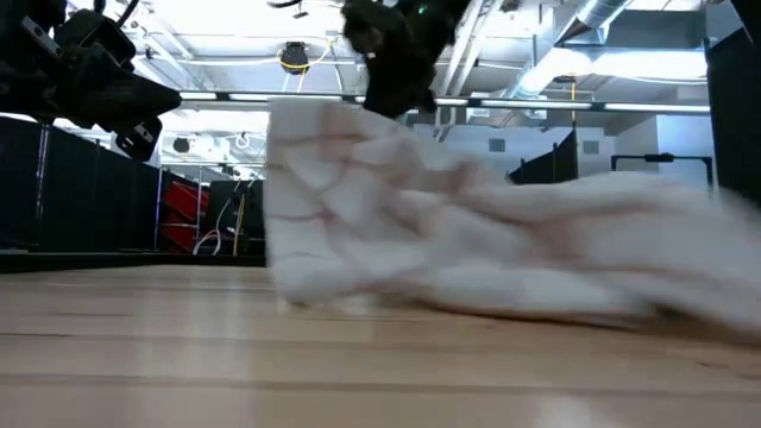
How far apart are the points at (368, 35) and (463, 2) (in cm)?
10.4
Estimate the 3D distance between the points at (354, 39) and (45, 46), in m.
0.281
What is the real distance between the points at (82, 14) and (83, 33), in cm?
2.6
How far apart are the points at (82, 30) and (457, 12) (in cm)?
36.6
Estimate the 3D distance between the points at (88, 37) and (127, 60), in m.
0.045
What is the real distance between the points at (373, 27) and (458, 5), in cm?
11.9
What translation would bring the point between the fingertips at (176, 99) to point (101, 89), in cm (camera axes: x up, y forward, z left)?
0.5, -1.2, 6.2
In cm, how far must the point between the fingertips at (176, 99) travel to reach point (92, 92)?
6.7
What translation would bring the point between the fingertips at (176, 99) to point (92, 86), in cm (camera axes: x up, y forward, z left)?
0.6, -2.1, 6.5
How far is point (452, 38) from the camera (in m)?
0.420
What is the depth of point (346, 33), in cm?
43.4
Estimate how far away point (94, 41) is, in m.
0.379
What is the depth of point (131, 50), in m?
0.417
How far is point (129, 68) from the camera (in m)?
0.431
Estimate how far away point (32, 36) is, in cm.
30.6
